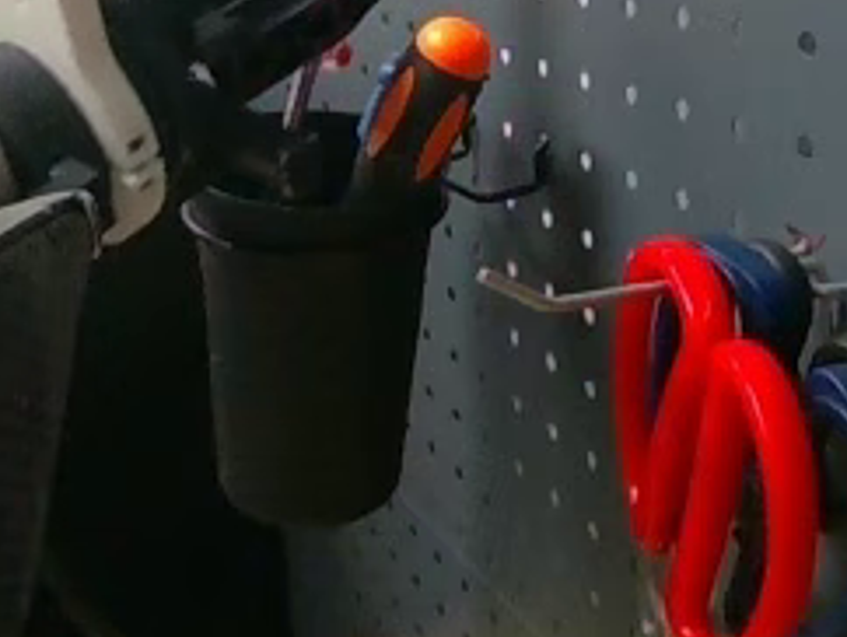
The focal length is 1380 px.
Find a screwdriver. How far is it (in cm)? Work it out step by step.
Position in the image: (428, 89)
Edges: (374, 95), (461, 133)
Span in pixels = √((461 - 374)² + (133 - 95)²) = 95 px
Physical span ≈ 2.7 cm
Depth = focal length × physical span / span in pixels = 1380 × 2.7 / 95 = 39.2 cm
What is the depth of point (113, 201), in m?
0.351
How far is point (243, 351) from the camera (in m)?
0.414
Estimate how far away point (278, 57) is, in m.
0.383
